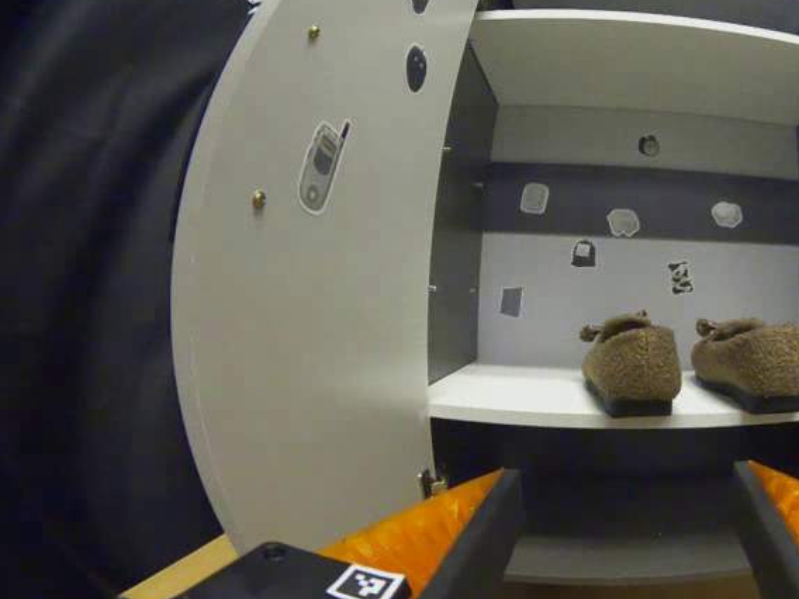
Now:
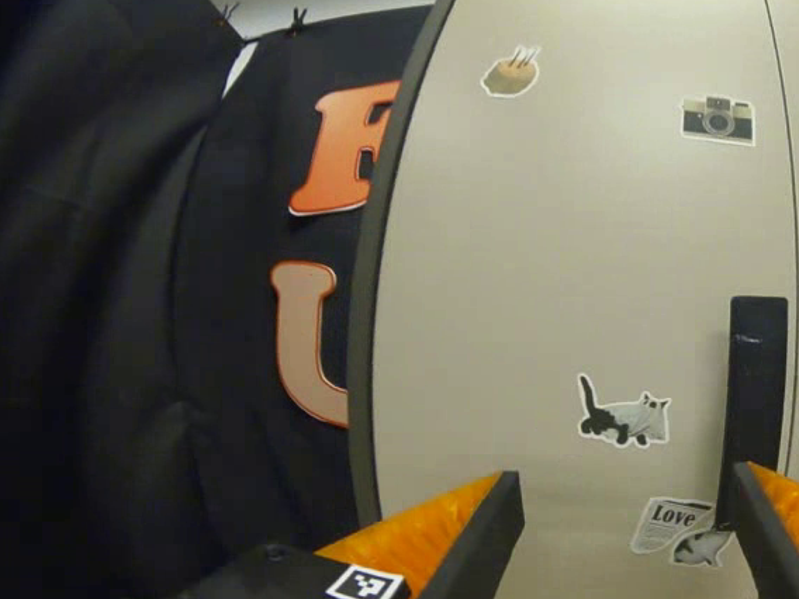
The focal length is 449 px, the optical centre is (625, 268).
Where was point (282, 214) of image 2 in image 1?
hidden
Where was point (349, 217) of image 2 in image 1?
hidden
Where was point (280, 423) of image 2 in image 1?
hidden
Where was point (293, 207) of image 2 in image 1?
hidden
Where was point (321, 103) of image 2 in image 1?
hidden
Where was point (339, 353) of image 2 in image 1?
hidden
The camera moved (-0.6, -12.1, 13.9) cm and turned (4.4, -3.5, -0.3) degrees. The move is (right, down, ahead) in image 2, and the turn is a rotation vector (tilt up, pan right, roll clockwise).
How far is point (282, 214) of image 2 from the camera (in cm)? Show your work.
Same point in image 1: hidden, so can't triangulate
Depth ≈ 70.1 cm
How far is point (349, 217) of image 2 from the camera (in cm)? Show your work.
Same point in image 1: hidden, so can't triangulate
Depth ≈ 72.7 cm
